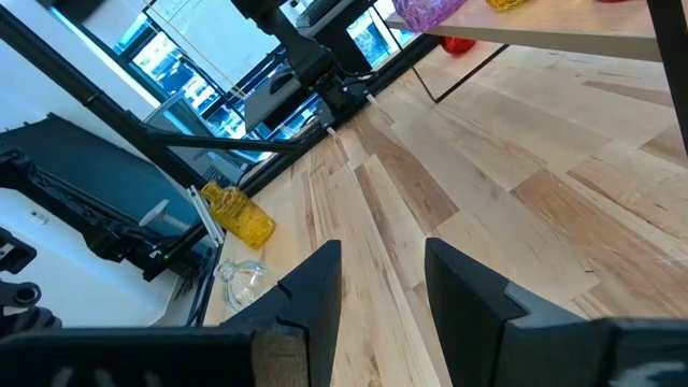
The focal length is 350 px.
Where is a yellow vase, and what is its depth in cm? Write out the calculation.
Position in the image: (238, 214)
Edge pixels: (205, 185), (268, 239)
Apparent span = sqrt((268 - 205)^2 + (239 - 185)^2) = 83 px
Physical span ≈ 13.4 cm
Distance from the camera = focal length * physical span / apparent span = 350 * 13.4 / 83 = 56.5 cm
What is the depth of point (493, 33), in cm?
23.3
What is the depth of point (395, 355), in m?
0.282
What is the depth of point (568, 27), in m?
0.173
